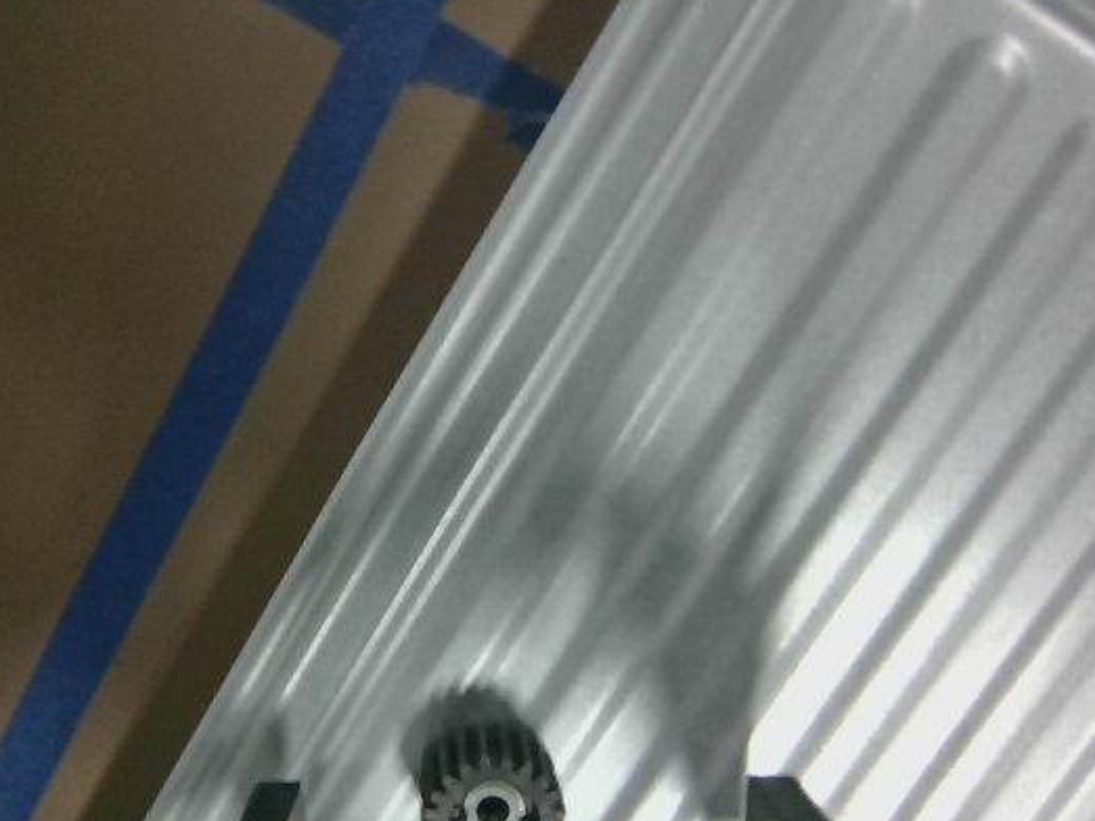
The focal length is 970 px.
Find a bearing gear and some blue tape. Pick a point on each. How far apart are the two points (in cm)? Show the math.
Bearing gear: at (495, 811), depth: about 14.8 cm
Blue tape: at (392, 26), depth: about 13.6 cm
Difference across the image: about 11.5 cm
Depth difference = 14.8 - 13.6 = 1.2 cm
Straight-line distance = sqrt(difference across the image^2 + depth difference^2) = sqrt(11.5^2 + 1.2^2) = 11.6 cm
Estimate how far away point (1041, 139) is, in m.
0.139
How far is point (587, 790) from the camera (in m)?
0.156
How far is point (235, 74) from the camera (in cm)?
13.7
